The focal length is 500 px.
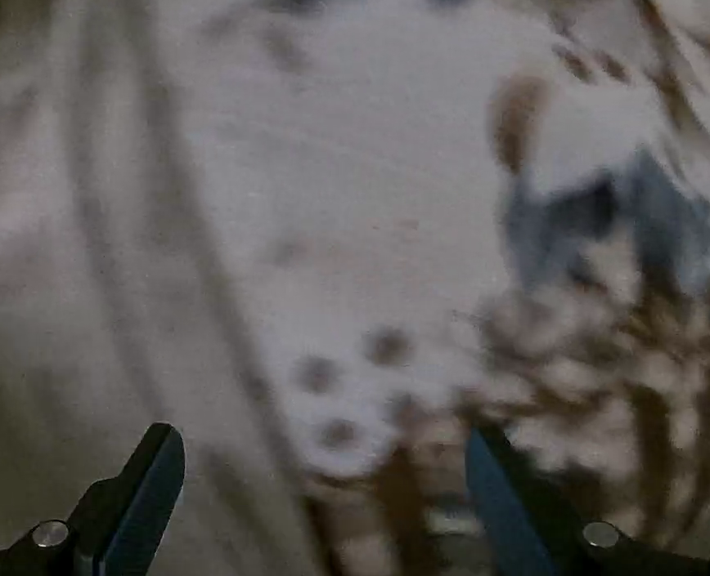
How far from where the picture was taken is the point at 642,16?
16.8cm

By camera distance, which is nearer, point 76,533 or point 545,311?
point 76,533

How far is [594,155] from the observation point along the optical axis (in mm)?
171

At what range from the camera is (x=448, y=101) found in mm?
165

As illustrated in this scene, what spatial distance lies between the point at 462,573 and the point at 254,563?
84mm

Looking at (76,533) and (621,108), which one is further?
(621,108)

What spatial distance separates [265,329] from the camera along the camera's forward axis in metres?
0.165

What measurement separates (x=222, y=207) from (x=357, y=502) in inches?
4.50

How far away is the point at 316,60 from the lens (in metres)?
0.159

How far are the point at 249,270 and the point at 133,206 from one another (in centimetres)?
4.4

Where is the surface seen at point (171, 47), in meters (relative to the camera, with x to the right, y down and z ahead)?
(-0.062, -0.084, 0.153)

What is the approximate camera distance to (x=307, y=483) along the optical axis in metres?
0.171

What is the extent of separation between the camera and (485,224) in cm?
16.9

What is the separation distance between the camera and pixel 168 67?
0.153 meters

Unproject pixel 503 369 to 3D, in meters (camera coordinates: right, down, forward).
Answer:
(0.053, 0.029, 0.174)

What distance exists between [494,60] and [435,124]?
1.39 inches

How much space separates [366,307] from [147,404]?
0.081m

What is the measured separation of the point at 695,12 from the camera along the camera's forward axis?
0.168 meters

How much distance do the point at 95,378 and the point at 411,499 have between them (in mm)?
121

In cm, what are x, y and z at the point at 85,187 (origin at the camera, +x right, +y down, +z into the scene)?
(-8.8, -3.4, 14.8)
